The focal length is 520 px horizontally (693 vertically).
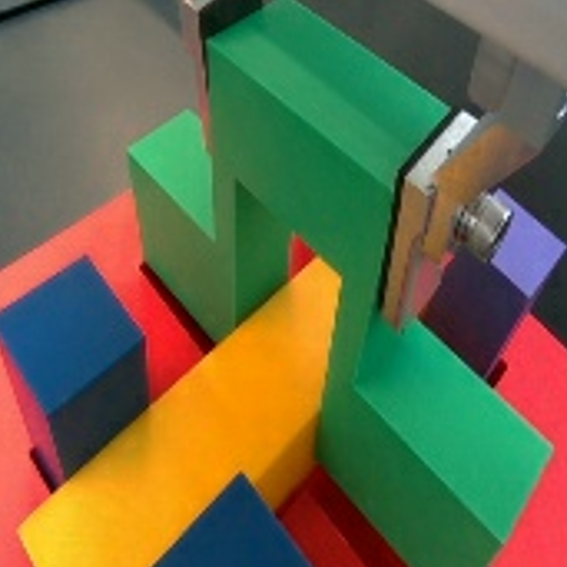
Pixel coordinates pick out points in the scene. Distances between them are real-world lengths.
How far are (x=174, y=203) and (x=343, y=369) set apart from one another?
7.6 cm

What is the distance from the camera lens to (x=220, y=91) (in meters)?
0.135

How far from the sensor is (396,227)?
113 millimetres

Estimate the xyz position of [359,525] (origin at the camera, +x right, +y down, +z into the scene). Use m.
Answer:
(0.033, 0.078, 0.219)

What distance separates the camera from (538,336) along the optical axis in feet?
0.787

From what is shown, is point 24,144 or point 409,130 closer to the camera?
point 409,130

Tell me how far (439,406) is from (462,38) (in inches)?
8.85

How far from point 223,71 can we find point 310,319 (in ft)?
0.256

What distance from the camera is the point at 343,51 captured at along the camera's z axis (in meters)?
0.131

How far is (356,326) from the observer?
0.431ft

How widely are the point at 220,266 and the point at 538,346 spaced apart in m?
0.155

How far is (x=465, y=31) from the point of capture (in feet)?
1.010

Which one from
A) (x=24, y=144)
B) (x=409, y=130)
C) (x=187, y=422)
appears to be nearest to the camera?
(x=409, y=130)

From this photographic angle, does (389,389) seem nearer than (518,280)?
Yes

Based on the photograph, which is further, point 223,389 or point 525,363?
point 525,363

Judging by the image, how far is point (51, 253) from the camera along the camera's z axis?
0.222 m

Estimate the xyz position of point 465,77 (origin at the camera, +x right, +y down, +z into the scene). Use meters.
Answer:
(0.110, -0.093, 0.315)

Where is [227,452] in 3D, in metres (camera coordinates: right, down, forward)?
(-0.017, 0.039, 0.156)

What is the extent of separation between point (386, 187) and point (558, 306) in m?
0.250

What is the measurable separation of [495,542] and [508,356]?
0.398 ft

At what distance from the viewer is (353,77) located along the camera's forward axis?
126 mm

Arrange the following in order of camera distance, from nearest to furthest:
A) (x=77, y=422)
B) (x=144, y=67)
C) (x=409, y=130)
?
(x=409, y=130) → (x=77, y=422) → (x=144, y=67)

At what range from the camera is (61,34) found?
0.391 meters
